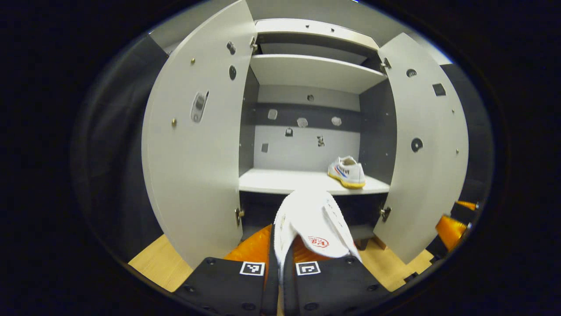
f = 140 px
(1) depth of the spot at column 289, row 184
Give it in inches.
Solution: It's roughly 16.6 inches from the lens.
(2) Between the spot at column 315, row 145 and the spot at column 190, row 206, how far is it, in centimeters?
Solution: Roughly 55.8 centimeters.
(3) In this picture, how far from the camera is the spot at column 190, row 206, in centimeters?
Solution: Around 17.0 centimeters.
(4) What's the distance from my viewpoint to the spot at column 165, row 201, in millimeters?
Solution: Estimated at 116 millimeters.
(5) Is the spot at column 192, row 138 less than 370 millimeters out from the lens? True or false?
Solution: true
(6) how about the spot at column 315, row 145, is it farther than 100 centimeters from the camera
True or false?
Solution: false
